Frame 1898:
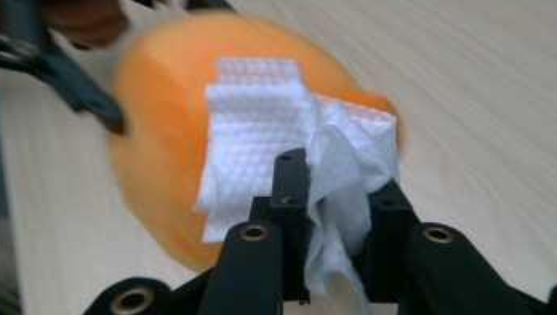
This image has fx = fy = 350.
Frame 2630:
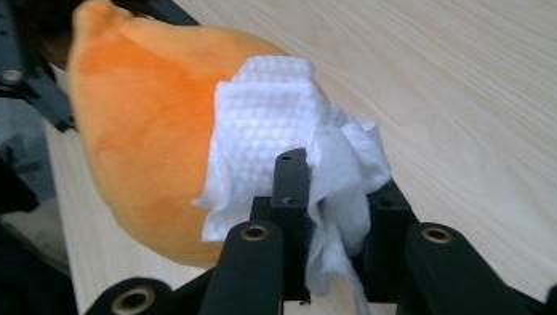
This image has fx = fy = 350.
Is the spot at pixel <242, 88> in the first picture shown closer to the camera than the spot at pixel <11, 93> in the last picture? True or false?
true
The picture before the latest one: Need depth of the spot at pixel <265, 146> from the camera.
approximately 100 millimetres
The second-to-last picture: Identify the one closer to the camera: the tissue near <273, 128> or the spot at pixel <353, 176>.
the spot at pixel <353, 176>
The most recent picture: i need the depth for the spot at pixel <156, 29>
approximately 126 millimetres
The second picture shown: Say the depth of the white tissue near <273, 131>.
approximately 99 millimetres
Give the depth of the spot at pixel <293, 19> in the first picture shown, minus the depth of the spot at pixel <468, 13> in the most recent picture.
49 millimetres
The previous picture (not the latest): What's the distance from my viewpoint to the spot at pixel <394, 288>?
approximately 77 millimetres
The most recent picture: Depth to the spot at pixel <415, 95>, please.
approximately 243 millimetres
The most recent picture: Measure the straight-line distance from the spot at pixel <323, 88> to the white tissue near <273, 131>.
approximately 176 millimetres
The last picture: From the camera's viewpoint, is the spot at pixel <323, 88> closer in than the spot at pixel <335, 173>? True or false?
false
